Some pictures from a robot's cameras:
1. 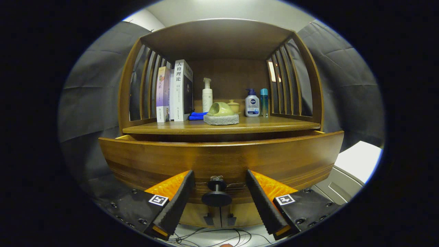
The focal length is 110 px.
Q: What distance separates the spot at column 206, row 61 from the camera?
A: 50.0 cm
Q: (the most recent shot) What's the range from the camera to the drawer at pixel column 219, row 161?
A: 14.3 cm
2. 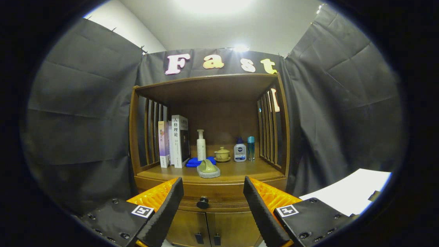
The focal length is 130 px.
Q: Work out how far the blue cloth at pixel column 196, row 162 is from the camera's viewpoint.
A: 55.0 cm
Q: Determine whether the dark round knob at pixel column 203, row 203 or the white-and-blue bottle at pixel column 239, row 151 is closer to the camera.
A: The dark round knob
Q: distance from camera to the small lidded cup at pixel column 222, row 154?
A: 60.8 cm
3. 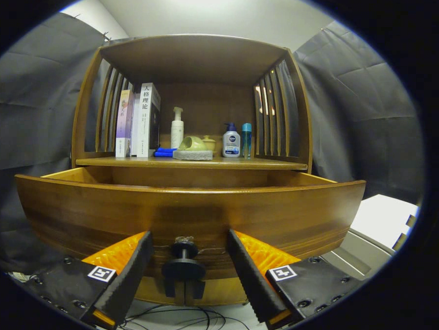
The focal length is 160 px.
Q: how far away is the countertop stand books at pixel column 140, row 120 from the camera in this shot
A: 40.6 cm
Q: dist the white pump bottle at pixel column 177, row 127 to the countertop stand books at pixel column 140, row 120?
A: 13.7 cm
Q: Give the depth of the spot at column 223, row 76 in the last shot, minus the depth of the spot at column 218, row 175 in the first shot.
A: 40.3 cm
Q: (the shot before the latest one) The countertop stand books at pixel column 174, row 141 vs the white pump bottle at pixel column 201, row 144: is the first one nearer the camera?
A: Yes
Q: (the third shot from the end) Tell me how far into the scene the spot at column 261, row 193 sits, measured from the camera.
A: 8.5 cm
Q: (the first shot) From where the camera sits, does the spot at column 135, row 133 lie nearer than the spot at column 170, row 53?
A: Yes
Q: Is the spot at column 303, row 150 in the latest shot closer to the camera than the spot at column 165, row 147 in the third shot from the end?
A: No
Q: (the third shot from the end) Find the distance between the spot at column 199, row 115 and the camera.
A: 39.0 cm
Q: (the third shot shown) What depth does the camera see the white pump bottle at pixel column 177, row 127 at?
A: 51.2 cm
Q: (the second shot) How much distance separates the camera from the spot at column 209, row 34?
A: 209.6 cm
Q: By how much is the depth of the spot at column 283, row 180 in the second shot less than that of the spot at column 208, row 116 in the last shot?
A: 28.9 cm
